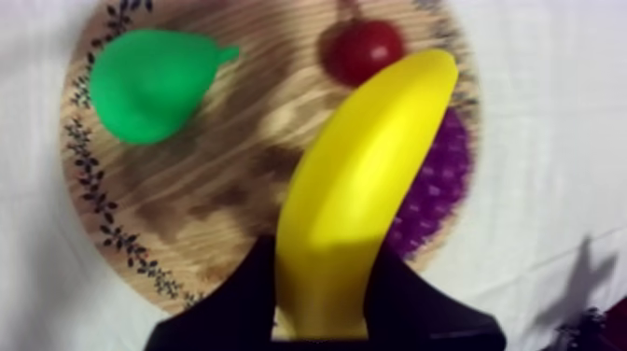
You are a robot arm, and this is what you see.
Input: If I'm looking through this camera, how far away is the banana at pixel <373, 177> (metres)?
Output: Around 0.096 metres
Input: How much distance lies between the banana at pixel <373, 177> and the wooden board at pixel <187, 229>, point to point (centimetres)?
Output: Around 20.2 centimetres
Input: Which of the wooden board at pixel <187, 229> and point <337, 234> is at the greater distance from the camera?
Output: The wooden board at pixel <187, 229>
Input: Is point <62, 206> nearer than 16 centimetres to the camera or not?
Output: Nope
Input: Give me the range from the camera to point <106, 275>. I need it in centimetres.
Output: Around 26.1 centimetres
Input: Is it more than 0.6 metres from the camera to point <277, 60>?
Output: Nope
